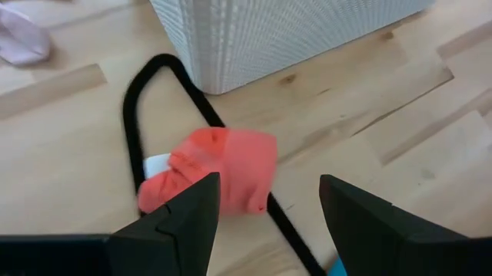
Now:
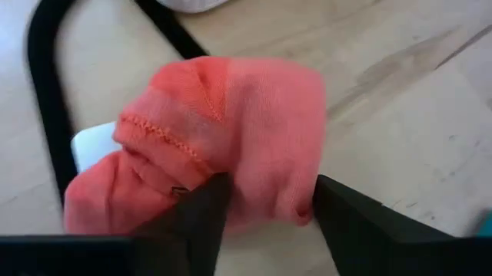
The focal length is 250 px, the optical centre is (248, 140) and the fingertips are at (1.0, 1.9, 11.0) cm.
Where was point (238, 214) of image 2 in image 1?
[228, 210]
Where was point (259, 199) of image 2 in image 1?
[238, 201]
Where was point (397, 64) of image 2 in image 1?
[328, 132]
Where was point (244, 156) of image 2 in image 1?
[231, 178]
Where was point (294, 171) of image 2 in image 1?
[257, 188]
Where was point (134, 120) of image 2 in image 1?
[178, 155]
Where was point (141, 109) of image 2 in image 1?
[181, 150]
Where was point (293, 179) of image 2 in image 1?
[256, 192]
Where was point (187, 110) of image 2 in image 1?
[203, 152]
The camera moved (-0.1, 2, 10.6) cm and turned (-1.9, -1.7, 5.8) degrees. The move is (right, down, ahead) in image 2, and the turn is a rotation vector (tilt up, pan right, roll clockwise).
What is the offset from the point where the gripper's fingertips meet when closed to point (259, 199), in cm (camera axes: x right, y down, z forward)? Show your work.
Same point in image 1: (238, 201)
Lens distortion: small
With the camera's turn undone = (238, 201) rotated by (1.9, 1.7, -5.8) degrees = (251, 193)
Parallax in x = 251 - 259 = -8 px, too small to triangulate
Estimated depth ≈ 9.8 cm
Right of the camera = (x - centre x) · depth / focal length = (259 - 248) · 9.8 / 250 = 0.4 cm
Down from the camera = (y - centre y) · depth / focal length = (199 - 140) · 9.8 / 250 = 2.3 cm
Offset = (right, down, depth) - fingertips = (0.4, 2.3, 9.8) - (1.0, 1.9, 11.0) = (-0.6, 0.4, -1.2) cm
Is that point where the fingertips would close? yes
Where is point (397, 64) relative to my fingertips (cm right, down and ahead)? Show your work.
Same point in image 1: (328, 132)
Lens distortion: small
With the camera's turn undone = (328, 132) rotated by (1.9, 1.7, -5.8) degrees = (335, 115)
Parallax in x = 335 - 397 = -62 px
Pixels from centre = 335 - 248 = 87 px
Depth = (focal length · move right - pixels from centre · move ahead) / parallax = (250 · (-0.1) - 87 · 10.6) / (-62) = (-25 - 922.2) / (-62) = -947.2 / (-62) = 15.3 cm
Right of the camera = (x - centre x) · depth / focal length = (397 - 248) · 15.3 / 250 = 9.1 cm
Down from the camera = (y - centre y) · depth / focal length = (64 - 140) · 15.3 / 250 = -4.7 cm
Offset = (right, down, depth) - fingertips = (9.1, -4.7, 15.3) - (1.0, 1.9, 11.0) = (8.1, -6.6, 4.3) cm
Is that point where the fingertips would close? no
